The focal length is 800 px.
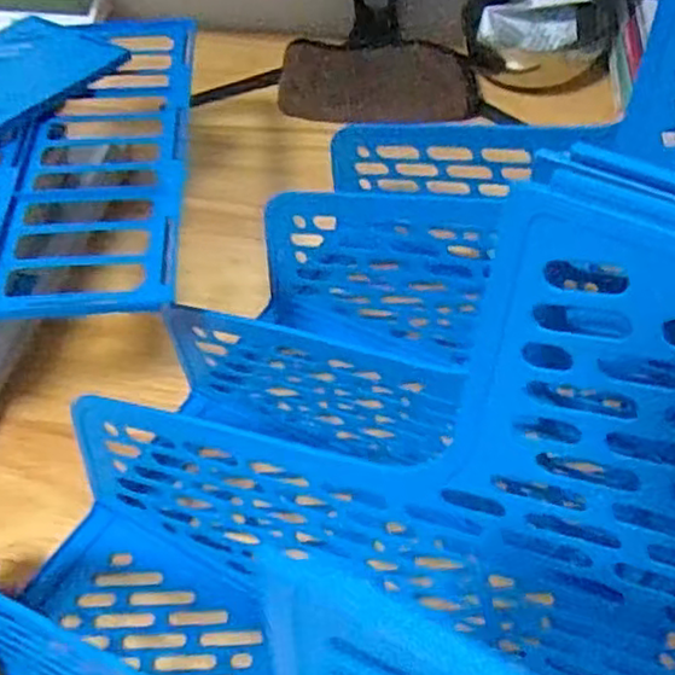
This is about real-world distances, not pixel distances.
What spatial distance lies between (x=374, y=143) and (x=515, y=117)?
201 millimetres

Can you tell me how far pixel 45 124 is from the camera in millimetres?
415

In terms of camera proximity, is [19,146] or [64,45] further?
[64,45]

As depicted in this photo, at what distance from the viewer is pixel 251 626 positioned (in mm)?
356

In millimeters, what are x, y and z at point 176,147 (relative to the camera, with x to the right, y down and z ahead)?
(-82, -97, 408)

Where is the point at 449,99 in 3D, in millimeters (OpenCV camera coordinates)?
(85, -180, 607)

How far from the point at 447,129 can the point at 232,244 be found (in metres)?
0.172

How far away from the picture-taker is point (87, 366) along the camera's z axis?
462 millimetres

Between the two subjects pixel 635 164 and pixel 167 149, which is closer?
pixel 635 164

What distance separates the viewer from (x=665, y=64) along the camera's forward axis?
274mm

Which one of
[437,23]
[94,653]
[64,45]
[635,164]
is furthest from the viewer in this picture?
[437,23]

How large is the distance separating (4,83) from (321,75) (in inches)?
9.78

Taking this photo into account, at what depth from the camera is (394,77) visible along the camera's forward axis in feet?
1.986

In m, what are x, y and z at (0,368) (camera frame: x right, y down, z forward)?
(-0.185, 0.017, 0.437)

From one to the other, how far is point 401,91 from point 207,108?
150 mm

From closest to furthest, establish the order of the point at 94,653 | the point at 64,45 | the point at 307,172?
the point at 94,653 → the point at 64,45 → the point at 307,172

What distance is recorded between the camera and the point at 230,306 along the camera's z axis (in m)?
0.507

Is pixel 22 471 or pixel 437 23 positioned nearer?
pixel 22 471

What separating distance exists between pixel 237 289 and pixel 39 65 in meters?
0.173

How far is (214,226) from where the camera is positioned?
54.0 centimetres

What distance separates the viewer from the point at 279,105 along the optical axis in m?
0.608

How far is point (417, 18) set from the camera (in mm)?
666

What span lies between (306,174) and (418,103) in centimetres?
11.4
